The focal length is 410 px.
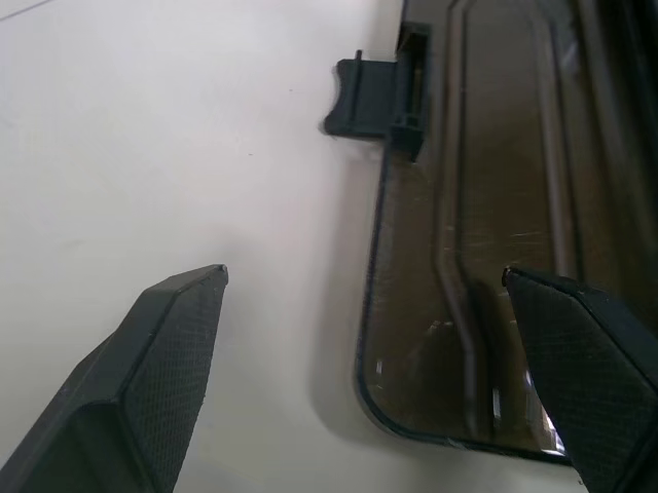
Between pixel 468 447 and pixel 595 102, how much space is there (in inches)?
4.59

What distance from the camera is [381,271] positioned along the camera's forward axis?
0.106 meters

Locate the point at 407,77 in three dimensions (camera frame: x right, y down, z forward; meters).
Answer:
(0.025, -0.055, 0.129)

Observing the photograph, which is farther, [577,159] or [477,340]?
[577,159]

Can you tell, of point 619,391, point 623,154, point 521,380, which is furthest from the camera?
point 623,154

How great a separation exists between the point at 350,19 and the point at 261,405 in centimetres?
14.4

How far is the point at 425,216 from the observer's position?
11.4 centimetres

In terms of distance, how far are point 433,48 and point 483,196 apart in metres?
0.058

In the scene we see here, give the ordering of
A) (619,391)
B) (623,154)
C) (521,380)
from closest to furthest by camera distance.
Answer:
(619,391)
(521,380)
(623,154)

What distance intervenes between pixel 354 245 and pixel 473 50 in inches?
3.37

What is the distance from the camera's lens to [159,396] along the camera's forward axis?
2.57 inches

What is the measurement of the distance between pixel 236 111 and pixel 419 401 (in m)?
0.105

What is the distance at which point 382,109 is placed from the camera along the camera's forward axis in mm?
127

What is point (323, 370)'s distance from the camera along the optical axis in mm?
98

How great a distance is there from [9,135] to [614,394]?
0.172 metres

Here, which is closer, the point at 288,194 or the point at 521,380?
the point at 521,380

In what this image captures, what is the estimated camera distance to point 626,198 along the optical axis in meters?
0.116

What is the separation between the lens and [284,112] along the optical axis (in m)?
0.136

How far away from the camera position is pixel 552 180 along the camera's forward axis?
0.121 metres

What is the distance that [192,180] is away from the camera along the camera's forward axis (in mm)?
123

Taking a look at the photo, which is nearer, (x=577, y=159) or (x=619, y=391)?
(x=619, y=391)

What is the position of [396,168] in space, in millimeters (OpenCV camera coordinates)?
(20, -23, 118)

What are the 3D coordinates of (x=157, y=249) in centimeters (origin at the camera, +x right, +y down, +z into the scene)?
(-4.7, 0.0, 11.1)
